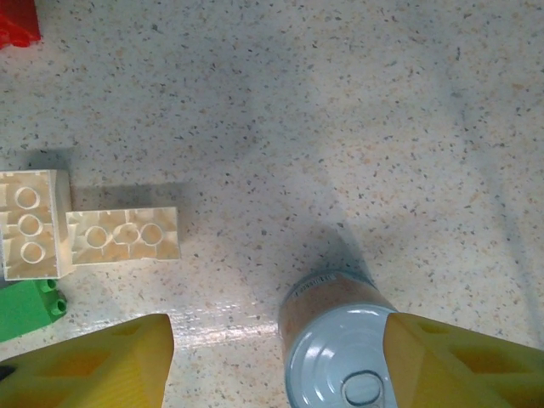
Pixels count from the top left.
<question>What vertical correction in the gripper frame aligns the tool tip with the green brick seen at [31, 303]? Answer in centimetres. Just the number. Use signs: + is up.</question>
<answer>-7.0</answer>
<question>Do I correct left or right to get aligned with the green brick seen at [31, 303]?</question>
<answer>left</answer>
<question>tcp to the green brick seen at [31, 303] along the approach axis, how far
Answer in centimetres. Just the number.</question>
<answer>8.6</answer>
